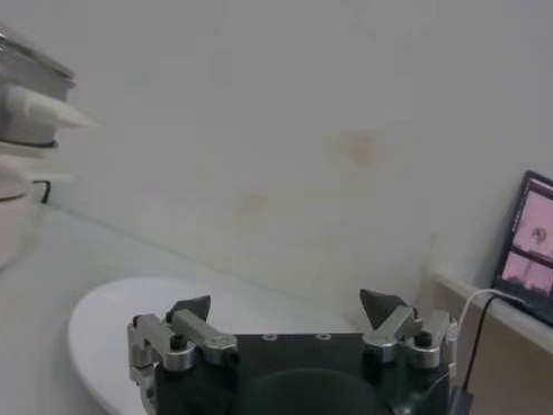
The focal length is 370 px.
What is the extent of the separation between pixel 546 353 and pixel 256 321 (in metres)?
0.382

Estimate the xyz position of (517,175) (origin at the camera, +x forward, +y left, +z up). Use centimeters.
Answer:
(76.7, -49.6, 6.6)

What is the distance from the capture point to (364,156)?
2.404 feet

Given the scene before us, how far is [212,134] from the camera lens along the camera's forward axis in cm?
70.3

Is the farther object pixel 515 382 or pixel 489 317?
pixel 489 317

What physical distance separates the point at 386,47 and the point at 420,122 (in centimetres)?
15.8

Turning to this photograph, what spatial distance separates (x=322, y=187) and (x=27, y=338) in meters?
0.537

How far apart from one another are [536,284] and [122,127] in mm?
864

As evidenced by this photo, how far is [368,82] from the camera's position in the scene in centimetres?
72.3

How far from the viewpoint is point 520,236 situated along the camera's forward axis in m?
0.748

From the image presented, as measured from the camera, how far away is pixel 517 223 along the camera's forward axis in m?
0.750

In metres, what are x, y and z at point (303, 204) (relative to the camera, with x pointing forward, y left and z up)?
(0.728, -0.052, 0.005)

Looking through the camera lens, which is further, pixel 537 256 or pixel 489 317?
pixel 537 256

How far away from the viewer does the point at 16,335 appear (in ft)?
1.041

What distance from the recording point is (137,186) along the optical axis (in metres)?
0.695

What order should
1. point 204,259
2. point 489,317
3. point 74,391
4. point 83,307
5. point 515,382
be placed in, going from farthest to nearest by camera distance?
point 204,259 → point 489,317 → point 515,382 → point 83,307 → point 74,391

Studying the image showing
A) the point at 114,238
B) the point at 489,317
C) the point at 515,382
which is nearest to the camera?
the point at 515,382

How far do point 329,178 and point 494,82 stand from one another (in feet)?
1.268

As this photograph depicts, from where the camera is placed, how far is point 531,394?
1.613 ft

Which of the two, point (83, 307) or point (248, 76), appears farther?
point (248, 76)

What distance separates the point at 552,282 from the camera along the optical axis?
74.6 centimetres

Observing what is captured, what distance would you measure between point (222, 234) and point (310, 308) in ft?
0.736

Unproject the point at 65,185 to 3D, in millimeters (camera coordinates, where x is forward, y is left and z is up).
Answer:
(680, 392, 41)
